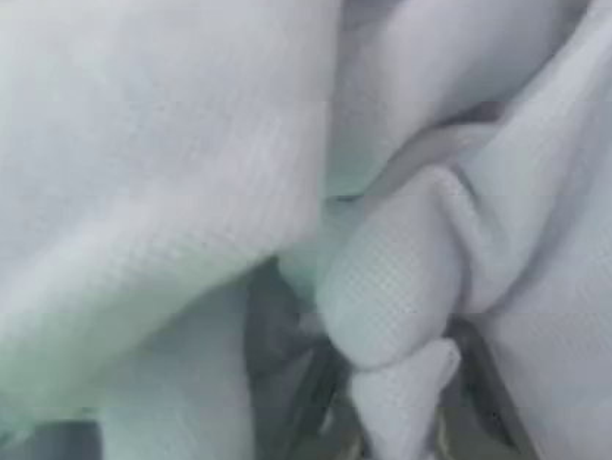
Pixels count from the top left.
* **the spot at x=599, y=102 z-depth (meters):** 0.095
* **range to the spot at x=401, y=221 (meters):** 0.091
* **straight-line distance the spot at x=505, y=3 to the spot at x=599, y=102 (meters):** 0.019
* **viewer distance to the spot at x=505, y=3 (meters):** 0.100
* **the spot at x=225, y=235 range from camera (meters):** 0.074
* **the spot at x=498, y=97 camera distance (meters):** 0.102
* **the spot at x=473, y=272 depth estimate (meters):** 0.095
